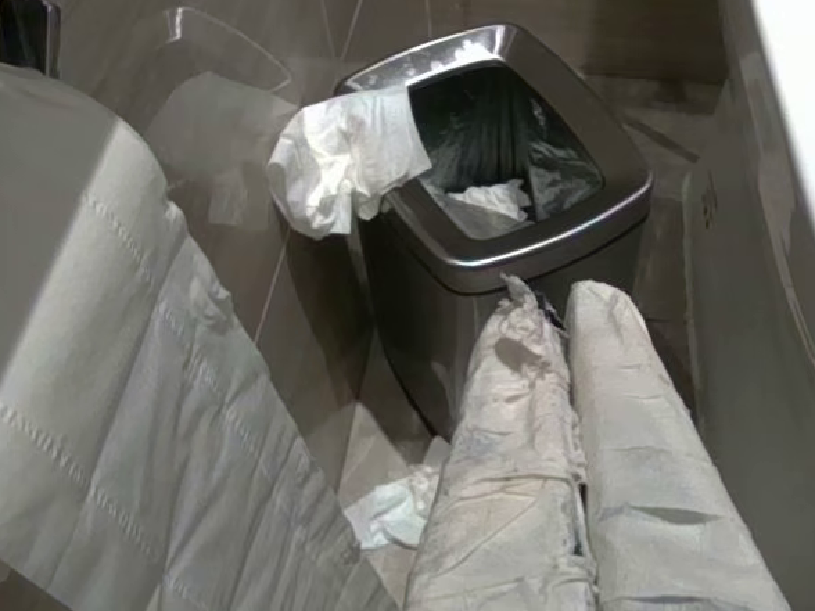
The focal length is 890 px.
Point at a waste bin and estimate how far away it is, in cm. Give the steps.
Position in the image: (524, 139)
Endpoints: (368, 277), (610, 112)
Size in the image = sqrt((610 - 368)^2 + (277 - 112)^2) = 293 px
Physical size: about 22.0 cm
Distance from the camera = focal length * physical size / size in the image = 890 * 22.0 / 293 = 66.8 cm
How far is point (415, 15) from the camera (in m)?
1.004
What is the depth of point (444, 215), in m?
0.616
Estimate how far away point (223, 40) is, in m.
0.483
